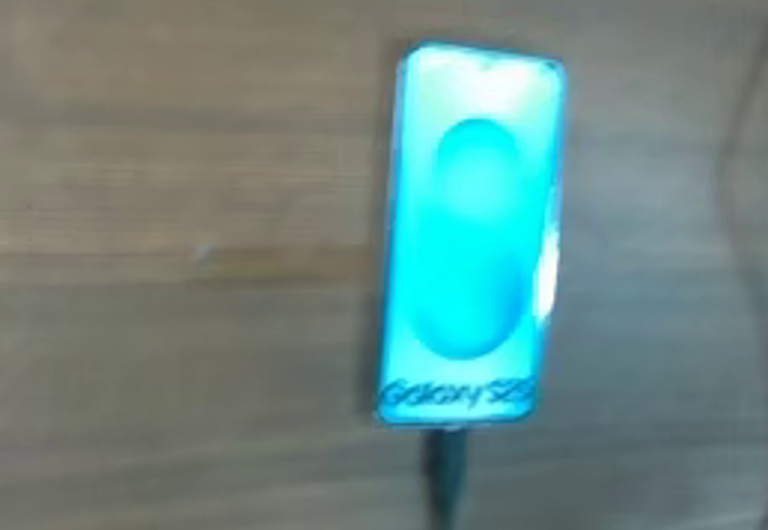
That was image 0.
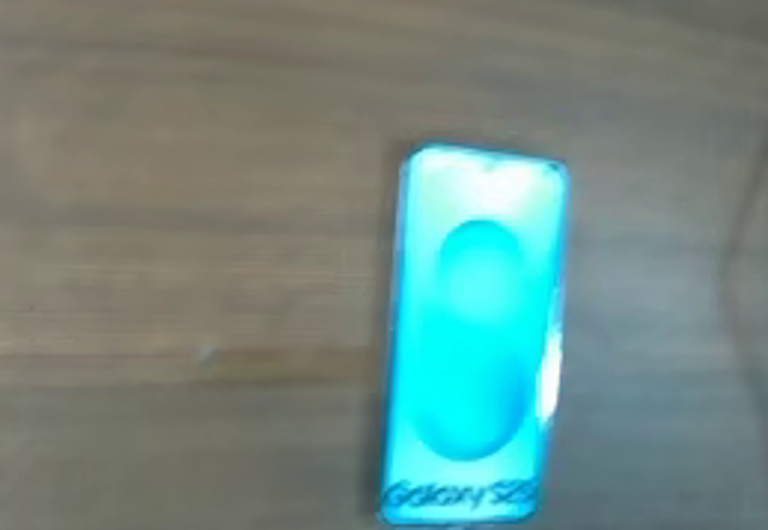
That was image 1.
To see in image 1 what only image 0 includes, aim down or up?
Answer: Down.
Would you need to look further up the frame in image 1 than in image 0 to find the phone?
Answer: No.
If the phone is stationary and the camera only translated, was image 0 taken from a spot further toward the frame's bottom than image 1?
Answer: Yes.
